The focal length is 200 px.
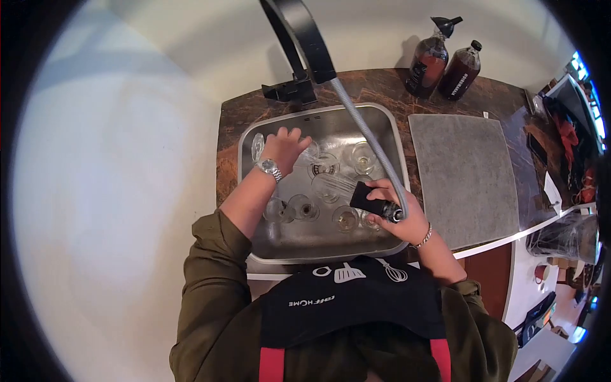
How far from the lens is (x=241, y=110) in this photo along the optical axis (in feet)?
1.913

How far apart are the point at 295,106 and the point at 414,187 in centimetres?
41.2

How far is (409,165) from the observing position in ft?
1.541

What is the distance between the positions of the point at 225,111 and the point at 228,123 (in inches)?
2.34

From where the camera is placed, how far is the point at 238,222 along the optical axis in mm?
312

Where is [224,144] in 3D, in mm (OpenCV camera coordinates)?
(-295, -179, 581)

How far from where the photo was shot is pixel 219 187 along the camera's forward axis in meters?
0.568

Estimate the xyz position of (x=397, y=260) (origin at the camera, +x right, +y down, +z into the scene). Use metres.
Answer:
(0.221, 0.162, 0.463)

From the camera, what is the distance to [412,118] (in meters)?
0.470

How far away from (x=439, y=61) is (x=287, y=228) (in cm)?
70.1

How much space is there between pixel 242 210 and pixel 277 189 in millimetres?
361

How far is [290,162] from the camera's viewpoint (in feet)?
1.354

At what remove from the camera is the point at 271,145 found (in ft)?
1.295

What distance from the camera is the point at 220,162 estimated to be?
0.575 m

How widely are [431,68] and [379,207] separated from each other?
1.298 ft

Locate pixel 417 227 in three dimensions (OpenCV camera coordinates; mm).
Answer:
(174, 49, 293)

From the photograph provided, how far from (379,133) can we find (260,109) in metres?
0.392

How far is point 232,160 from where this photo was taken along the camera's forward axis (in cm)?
56.6
